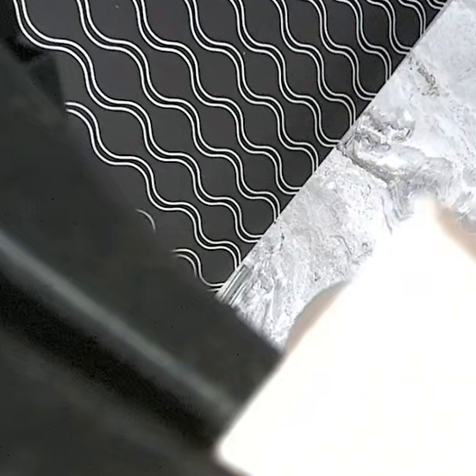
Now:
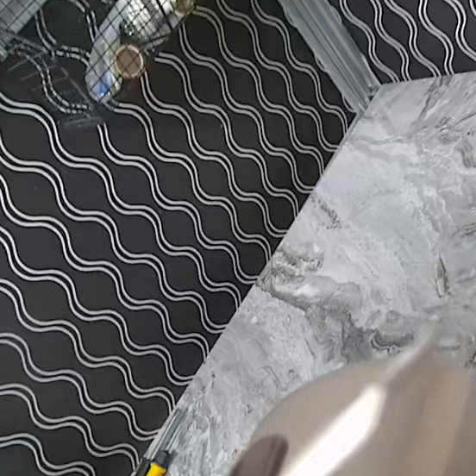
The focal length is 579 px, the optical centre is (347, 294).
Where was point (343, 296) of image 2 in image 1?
[431, 171]
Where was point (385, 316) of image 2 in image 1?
out of view
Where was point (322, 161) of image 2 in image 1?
[425, 18]
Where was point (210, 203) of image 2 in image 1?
[298, 50]
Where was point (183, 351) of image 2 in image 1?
[254, 208]
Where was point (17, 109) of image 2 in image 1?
out of view
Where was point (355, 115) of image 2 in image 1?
out of view
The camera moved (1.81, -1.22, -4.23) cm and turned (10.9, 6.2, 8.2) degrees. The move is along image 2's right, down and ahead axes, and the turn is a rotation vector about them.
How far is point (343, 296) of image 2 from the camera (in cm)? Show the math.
In image 1: (431, 171)
Lens distortion: small, but non-square pixels can throw off triangulation
Depth by eye ≈ 67.8 cm
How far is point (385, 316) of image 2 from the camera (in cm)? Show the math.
In image 1: out of view, so can't triangulate
Depth by eye ≈ 61.8 cm
